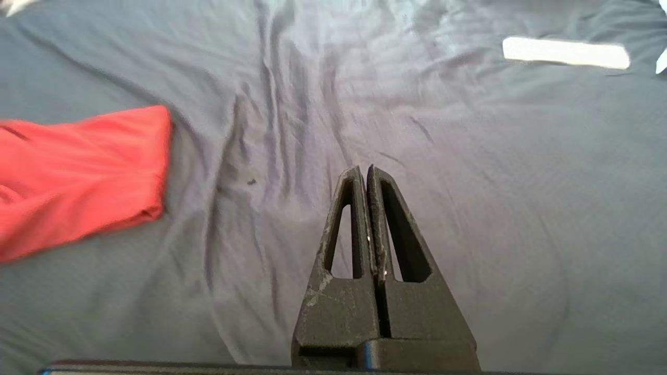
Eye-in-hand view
distance from camera to the point at 164,55 (m)	0.474
closer: the point at 605,187 or the point at 95,30	point at 605,187
the point at 580,252 depth (m)	0.296
